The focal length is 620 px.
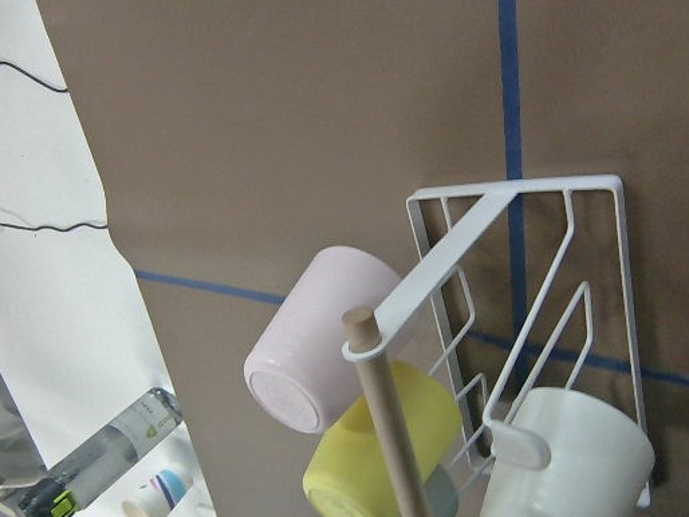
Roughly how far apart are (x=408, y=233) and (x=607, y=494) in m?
0.209

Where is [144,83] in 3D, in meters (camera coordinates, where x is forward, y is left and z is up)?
(0.500, 0.159, 0.139)

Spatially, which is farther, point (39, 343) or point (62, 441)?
point (62, 441)

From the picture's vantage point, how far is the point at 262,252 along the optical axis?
1.708 feet

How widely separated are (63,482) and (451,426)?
63.1 cm

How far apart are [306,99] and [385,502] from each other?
10.29 inches

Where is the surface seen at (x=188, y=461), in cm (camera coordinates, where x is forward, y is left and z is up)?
(97.6, 24.3, -31.7)

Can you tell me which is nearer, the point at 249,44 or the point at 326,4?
the point at 326,4

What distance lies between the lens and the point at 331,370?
1.011 ft

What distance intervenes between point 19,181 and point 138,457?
419 mm

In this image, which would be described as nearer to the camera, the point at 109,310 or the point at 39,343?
the point at 109,310

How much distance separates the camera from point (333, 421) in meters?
0.319

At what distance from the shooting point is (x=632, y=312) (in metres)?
0.365

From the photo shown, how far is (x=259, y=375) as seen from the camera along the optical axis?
0.320 m

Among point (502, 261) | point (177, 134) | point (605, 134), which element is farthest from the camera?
point (177, 134)

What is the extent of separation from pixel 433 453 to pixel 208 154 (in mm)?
290

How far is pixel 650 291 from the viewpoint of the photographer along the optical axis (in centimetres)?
35.9

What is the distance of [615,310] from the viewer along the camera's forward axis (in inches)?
14.85

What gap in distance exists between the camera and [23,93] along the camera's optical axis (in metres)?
0.774

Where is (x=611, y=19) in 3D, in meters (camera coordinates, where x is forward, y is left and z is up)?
(0.306, -0.133, 0.119)

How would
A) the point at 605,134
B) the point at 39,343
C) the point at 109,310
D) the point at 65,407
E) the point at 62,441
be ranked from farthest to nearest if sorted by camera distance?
the point at 62,441
the point at 65,407
the point at 39,343
the point at 109,310
the point at 605,134

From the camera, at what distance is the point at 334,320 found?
1.048 feet

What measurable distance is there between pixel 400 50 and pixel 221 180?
0.197 metres
